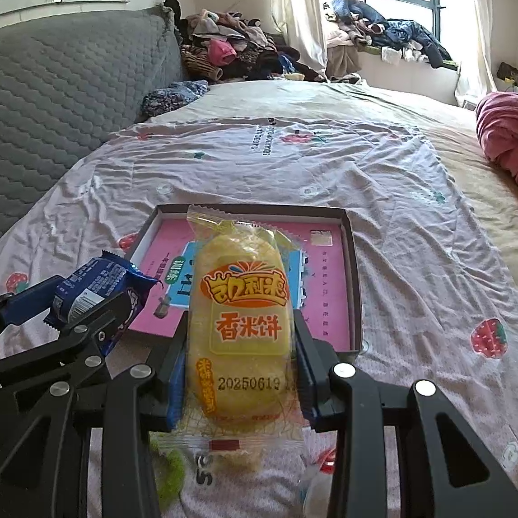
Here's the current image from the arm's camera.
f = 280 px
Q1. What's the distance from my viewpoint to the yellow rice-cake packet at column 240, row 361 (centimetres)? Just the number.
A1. 8.6

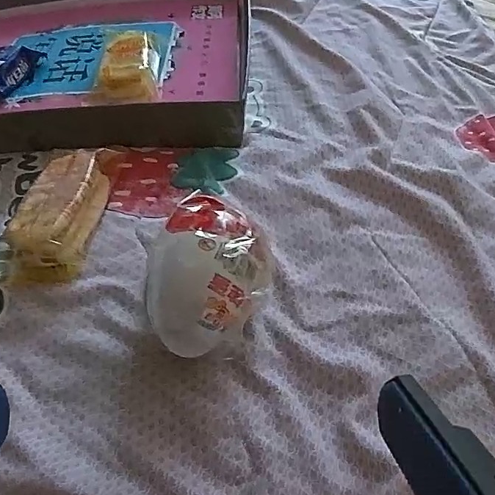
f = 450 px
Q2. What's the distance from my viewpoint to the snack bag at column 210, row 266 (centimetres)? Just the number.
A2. 17.2

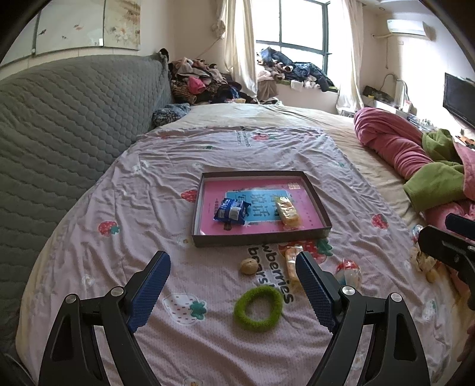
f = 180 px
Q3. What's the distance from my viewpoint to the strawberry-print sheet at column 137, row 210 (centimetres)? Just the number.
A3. 43.8

